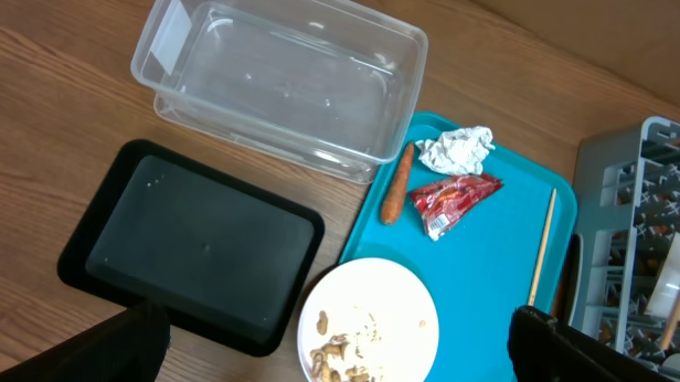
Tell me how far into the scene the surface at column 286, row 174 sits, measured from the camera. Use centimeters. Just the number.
49.5
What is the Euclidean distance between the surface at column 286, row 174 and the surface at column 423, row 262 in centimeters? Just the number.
22.6
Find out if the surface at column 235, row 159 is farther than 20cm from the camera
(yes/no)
yes
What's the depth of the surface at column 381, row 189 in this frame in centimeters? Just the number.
50.6
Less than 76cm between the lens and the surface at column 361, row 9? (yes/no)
yes
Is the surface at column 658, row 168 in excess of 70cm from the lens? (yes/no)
no
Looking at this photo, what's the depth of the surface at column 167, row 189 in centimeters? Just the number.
46.6
